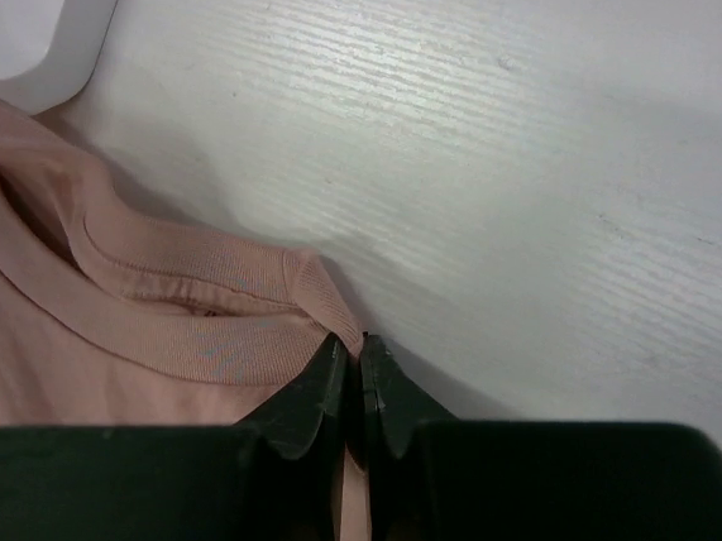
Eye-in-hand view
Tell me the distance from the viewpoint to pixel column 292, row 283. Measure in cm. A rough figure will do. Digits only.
16
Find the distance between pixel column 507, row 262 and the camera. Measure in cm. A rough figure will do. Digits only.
14
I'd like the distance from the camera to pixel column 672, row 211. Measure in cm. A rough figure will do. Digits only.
13
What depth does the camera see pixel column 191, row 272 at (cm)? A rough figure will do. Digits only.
16
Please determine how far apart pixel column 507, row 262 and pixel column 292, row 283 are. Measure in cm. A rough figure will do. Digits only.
6
